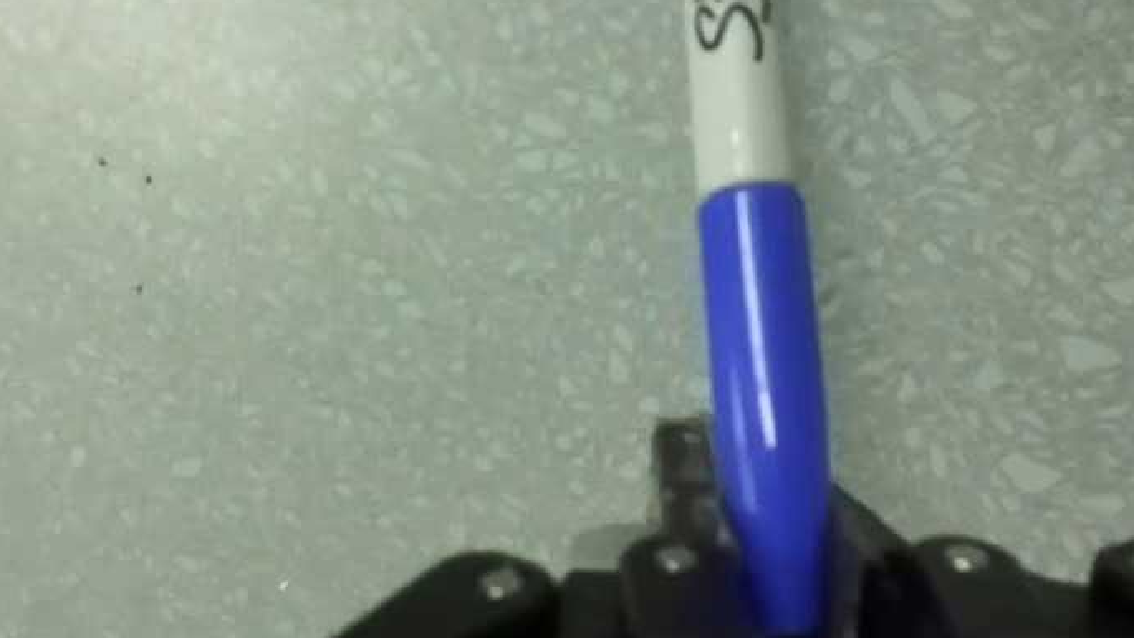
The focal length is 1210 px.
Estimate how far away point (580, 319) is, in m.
0.215
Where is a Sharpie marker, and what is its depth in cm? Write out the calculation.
Pixel: (762, 370)
Edges: (700, 196), (796, 190)
Size in the image = sqrt((796 - 700)**2 + (196 - 190)**2) = 96 px
Actual size ~ 1.2 cm
Distance from the camera = focal length * actual size / size in the image = 1210 * 1.2 / 96 = 15.1 cm
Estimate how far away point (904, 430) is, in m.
0.195
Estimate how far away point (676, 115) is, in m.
0.194
